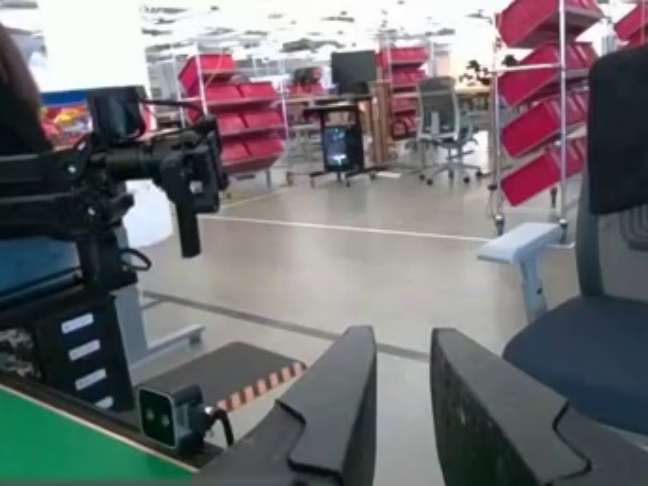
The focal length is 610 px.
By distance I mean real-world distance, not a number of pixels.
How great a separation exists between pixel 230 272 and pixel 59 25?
1.637 metres

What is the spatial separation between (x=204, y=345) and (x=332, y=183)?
9.192 ft

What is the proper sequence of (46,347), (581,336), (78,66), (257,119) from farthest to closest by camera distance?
(257,119), (78,66), (581,336), (46,347)

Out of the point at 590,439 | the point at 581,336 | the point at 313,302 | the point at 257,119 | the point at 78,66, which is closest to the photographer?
the point at 590,439

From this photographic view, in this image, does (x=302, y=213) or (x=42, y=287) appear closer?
(x=42, y=287)

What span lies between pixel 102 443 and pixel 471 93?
4202 mm

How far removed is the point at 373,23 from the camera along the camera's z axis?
4.463 metres

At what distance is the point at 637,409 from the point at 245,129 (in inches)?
144.96

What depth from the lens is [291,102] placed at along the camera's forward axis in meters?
4.637

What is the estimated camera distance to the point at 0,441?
0.497 meters

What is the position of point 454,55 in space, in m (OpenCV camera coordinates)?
(0.942, -1.342, 4.336)

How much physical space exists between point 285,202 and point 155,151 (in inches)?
168.63

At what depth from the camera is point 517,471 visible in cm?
6.5

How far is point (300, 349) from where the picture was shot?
2.607 meters

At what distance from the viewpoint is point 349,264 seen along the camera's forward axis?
3553 mm

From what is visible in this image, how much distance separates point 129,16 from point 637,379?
3.367 m

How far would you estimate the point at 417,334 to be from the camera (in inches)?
103.01

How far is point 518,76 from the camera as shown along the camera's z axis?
309.2 cm

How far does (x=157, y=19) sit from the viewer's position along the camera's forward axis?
4.730m

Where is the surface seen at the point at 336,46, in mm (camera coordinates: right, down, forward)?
(98, -1486, 4615)

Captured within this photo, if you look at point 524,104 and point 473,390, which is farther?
point 524,104

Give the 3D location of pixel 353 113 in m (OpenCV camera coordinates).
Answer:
(0.224, -0.964, 4.570)

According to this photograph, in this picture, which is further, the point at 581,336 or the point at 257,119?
the point at 257,119
